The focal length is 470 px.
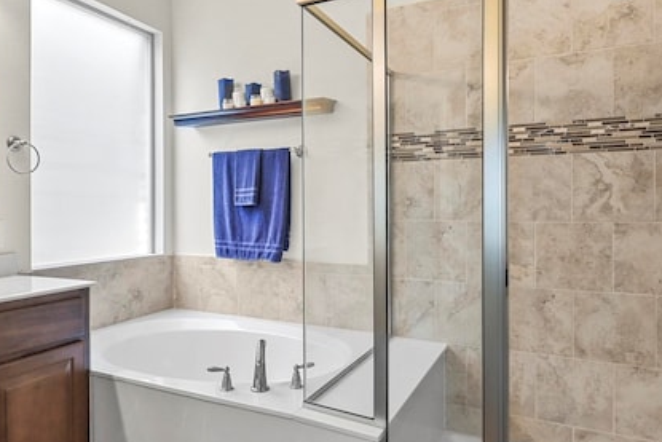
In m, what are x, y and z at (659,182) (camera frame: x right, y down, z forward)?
(1.23, -0.15, 1.81)

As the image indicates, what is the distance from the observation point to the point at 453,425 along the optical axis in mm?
1520

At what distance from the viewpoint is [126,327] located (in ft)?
8.27

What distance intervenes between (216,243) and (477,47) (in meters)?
1.91

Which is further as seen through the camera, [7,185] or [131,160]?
[131,160]

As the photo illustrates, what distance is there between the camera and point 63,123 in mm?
2405

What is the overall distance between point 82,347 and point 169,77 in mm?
1774

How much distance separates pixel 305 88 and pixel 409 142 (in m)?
0.59

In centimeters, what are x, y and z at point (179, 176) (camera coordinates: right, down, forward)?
(-96, -29, 295)

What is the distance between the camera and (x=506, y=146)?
129 centimetres

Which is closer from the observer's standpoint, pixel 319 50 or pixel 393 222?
pixel 393 222

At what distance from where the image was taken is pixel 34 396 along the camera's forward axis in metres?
1.69

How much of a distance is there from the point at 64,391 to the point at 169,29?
2.20 m

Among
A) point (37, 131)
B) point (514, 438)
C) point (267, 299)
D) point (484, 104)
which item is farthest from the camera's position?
point (267, 299)

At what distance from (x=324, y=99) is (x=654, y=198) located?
1298 millimetres

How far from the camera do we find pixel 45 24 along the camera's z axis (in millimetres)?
2306

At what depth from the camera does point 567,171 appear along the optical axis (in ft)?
6.41

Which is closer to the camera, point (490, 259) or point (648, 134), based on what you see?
point (490, 259)

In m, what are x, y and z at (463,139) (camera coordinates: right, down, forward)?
(0.39, -0.24, 1.41)

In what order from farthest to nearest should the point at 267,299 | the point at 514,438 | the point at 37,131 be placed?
the point at 267,299
the point at 37,131
the point at 514,438

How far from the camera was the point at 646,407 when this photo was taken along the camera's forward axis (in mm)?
1864

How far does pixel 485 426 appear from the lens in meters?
1.38

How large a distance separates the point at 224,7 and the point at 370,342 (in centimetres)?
221
